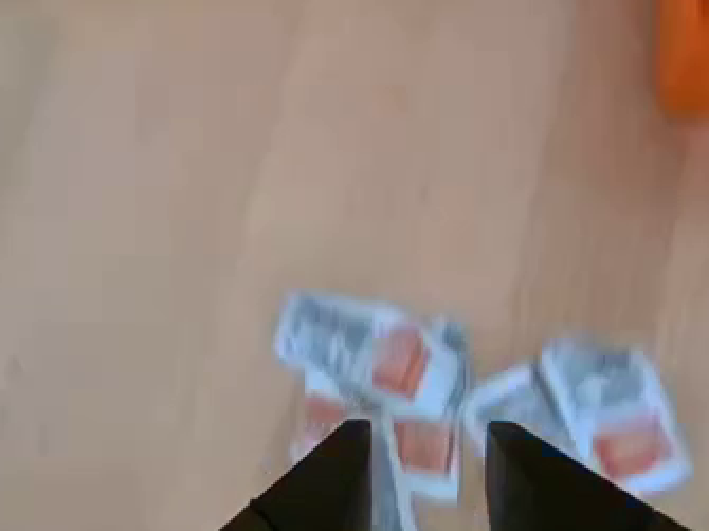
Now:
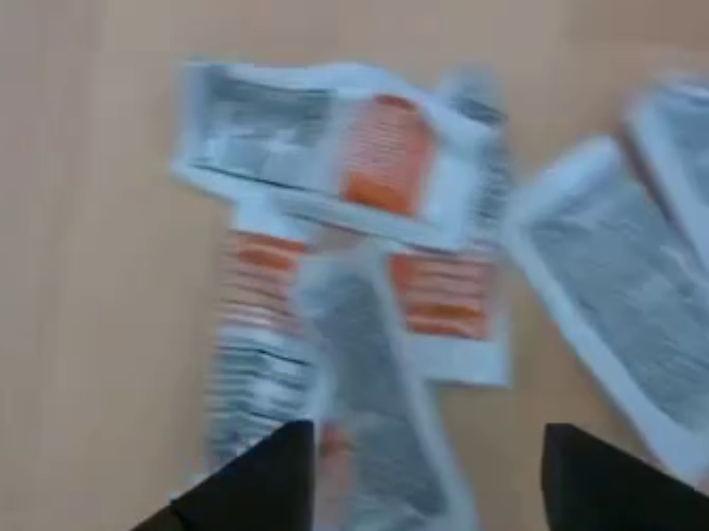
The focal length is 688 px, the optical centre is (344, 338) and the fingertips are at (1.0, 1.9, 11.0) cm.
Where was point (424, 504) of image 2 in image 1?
out of view
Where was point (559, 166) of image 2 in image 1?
[497, 381]
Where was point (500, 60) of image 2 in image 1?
[469, 316]
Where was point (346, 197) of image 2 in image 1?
[373, 382]
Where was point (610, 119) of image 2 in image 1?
[528, 357]
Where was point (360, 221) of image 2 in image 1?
[380, 397]
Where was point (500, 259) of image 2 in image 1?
[459, 429]
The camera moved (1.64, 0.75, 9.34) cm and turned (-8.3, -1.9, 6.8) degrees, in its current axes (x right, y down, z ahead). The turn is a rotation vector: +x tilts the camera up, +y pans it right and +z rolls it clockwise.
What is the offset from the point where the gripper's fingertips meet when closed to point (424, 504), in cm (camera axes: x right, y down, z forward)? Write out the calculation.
Match in image 1: out of view, so can't triangulate
Depth ≈ 12.8 cm
Right of the camera = (x - centre x) × depth / focal length = (424 - 344) × 12.8 / 688 = 1.5 cm
Down from the camera = (y - centre y) × depth / focal length = (504 - 338) × 12.8 / 688 = 3.1 cm
Offset = (right, down, depth) - fingertips = (1.5, 3.1, 12.8) - (1.0, 1.9, 11.0) = (0.5, 1.2, 1.8) cm
Would the fingertips close on that exact spot? maybe
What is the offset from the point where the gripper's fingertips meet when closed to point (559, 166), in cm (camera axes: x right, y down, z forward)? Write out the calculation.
Match in image 1: (497, 381)
Lens distortion: small
Without the rotation = (497, 381) rotated by (8.3, 1.9, -6.8) degrees = (520, 261)
Parallax in y = 261 - 166 = 95 px
Pixels from centre = 261 - 338 = -77 px
Depth = (focal length × move down - pixels from centre × move ahead) / parallax = (688 × 0.75 - (-77) × 9.34) / 95 = (516 - (-719.18)) / 95 = 1235.18 / 95 = 13.0 cm
Right of the camera = (x - centre x) × depth / focal length = (559 - 344) × 13.0 / 688 = 4.1 cm
Down from the camera = (y - centre y) × depth / focal length = (166 - 338) × 13.0 / 688 = -3.2 cm
Offset = (right, down, depth) - fingertips = (4.1, -3.2, 13.0) - (1.0, 1.9, 11.0) = (3.1, -5.1, 2.0) cm
Would the fingertips close on that exact spot? no
